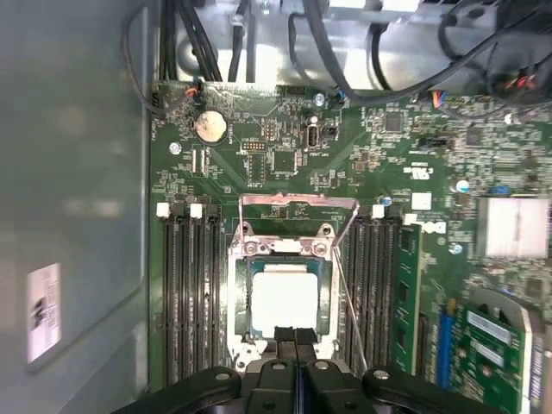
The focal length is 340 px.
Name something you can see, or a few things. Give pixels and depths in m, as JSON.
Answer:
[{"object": "green motherboard", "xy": [285, 156], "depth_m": 0.233}, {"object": "cpu", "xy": [283, 297], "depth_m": 0.229}]

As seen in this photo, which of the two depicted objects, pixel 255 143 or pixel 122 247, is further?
pixel 255 143

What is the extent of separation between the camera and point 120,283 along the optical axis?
18.9cm

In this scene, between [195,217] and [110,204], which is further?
[195,217]

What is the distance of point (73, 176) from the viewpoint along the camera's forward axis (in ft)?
0.450

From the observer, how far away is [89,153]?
0.150 metres

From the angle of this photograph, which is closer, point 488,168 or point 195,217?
point 195,217

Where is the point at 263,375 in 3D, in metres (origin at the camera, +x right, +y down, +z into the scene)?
(-0.004, 0.053, 0.109)

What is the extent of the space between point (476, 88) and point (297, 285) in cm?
19.5

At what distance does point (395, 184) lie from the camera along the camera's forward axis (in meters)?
0.238

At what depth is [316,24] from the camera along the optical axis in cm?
16.3

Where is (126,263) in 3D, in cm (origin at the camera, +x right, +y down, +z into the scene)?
(-8.8, 3.1, 19.9)

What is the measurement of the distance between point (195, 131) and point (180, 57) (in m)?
0.062

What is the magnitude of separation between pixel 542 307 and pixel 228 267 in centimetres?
23.2

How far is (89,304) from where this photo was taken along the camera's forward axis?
0.506ft

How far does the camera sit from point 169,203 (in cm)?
21.5

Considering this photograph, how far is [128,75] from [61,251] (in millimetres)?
108

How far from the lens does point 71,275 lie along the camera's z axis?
13.7 centimetres
